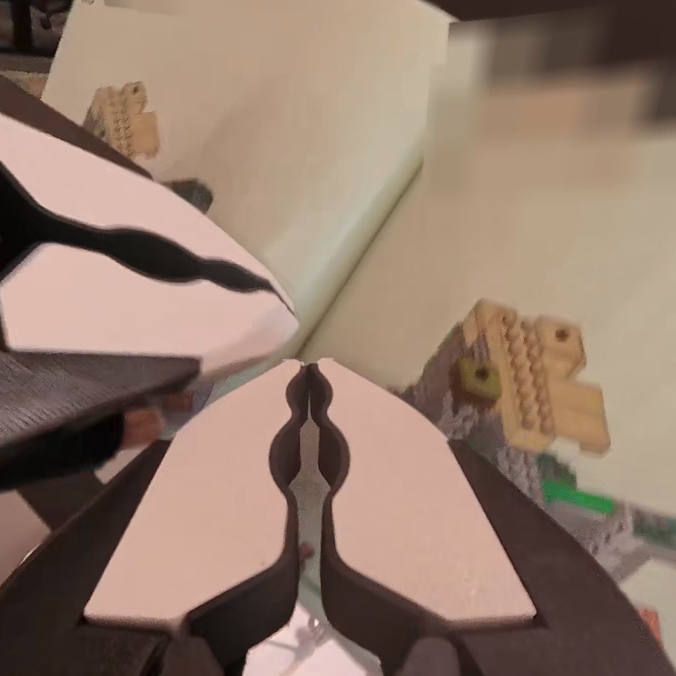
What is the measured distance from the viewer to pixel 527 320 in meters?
0.144

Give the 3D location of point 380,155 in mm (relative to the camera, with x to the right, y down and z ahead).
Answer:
(13, -59, 166)

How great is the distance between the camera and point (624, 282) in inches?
5.41

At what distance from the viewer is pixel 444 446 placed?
0.093 m

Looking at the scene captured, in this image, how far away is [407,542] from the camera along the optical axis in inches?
2.81

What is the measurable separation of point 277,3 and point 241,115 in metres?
0.038

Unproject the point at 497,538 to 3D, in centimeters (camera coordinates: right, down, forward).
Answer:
(2.5, 3.2, 7.3)

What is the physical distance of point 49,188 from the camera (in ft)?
0.348

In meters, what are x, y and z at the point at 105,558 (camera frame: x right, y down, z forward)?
(-0.036, 0.034, 0.066)

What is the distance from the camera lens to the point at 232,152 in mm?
178

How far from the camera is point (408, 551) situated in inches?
2.75

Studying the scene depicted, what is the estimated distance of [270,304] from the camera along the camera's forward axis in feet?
0.456

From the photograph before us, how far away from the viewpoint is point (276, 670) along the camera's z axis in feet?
0.938
